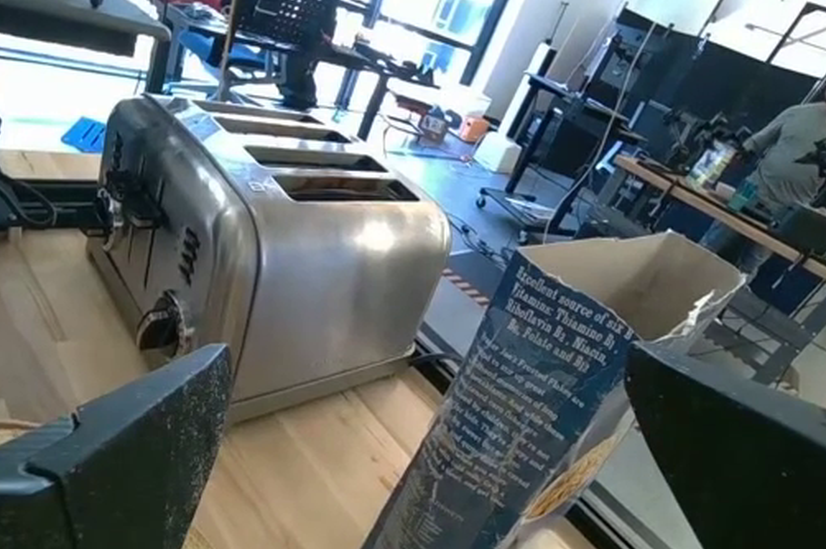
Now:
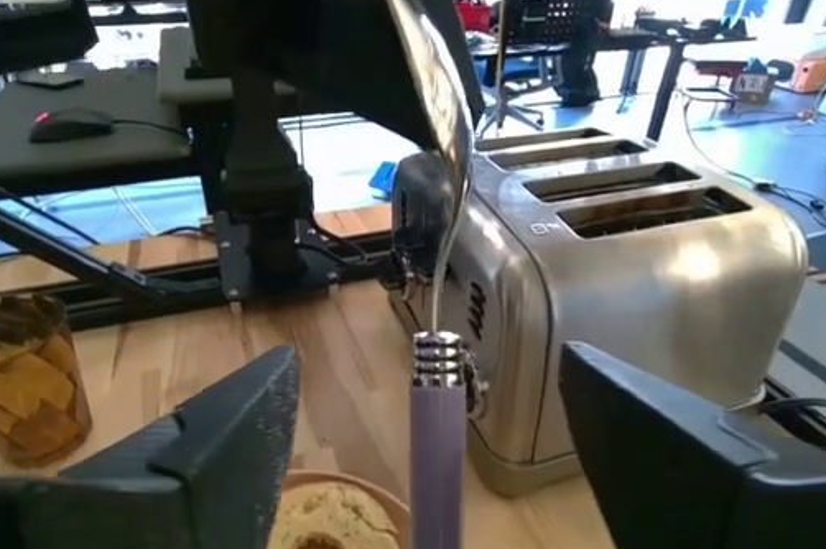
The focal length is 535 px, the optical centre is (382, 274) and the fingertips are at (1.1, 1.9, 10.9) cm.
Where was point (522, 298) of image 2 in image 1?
[236, 245]
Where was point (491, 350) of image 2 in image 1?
[200, 296]
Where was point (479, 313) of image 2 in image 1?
[192, 258]
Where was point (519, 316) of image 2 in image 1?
[231, 262]
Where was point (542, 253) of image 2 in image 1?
[257, 208]
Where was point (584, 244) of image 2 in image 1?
[295, 205]
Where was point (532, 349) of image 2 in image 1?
[239, 294]
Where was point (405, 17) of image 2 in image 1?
out of view
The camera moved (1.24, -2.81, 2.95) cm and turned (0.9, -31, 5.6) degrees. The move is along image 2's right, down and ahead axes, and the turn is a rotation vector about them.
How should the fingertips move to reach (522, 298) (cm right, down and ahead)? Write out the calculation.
Same point in image 1: (236, 245)
Lens distortion: small
Corrected for the turn = (236, 245) rotated by (-0.9, 31, -5.6) degrees = (531, 253)
Shift in y = 253 − 298 = -45 px
Pixels from centre = 253 − 274 = -21 px
Depth = (focal length × move down − pixels from centre × move ahead) ÷ shift = (535 × (-2.81) − (-21) × 2.95) ÷ (-45) = (-1503.35 − (-61.95)) ÷ (-45) = -1441.4 ÷ (-45) = 32.0 cm
Right of the camera = (x − centre x) × depth ÷ focal length = (522 − 382) × 32.0 ÷ 535 = 8.4 cm
Down from the camera = (y − centre y) × depth ÷ focal length = (298 − 274) × 32.0 ÷ 535 = 1.4 cm
From the fingertips = (right, down, depth) − fingertips = (8.4, 1.4, 32.0) − (1.1, 1.9, 10.9) = (7.3, -0.5, 21.1) cm
Is that point where the fingertips would close? no
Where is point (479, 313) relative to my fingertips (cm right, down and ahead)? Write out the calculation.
Same point in image 1: (192, 258)
Lens distortion: small
Corrected for the turn = (192, 258) rotated by (-0.9, 31, -5.6) degrees = (490, 271)
Shift in y = 271 − 313 = -42 px
Pixels from centre = 271 − 274 = -3 px
Depth = (focal length × move down − pixels from centre × move ahead) ÷ shift = (535 × (-2.81) − (-3) × 2.95) ÷ (-42) = (-1503.35 − (-8.85)) ÷ (-42) = -1494.5 ÷ (-42) = 35.6 cm
Right of the camera = (x − centre x) × depth ÷ focal length = (479 − 382) × 35.6 ÷ 535 = 6.5 cm
Down from the camera = (y − centre y) × depth ÷ focal length = (313 − 274) × 35.6 ÷ 535 = 2.6 cm
From the fingertips = (right, down, depth) − fingertips = (6.5, 2.6, 35.6) − (1.1, 1.9, 10.9) = (5.4, 0.7, 24.7) cm
Is that point where the fingertips would close? no
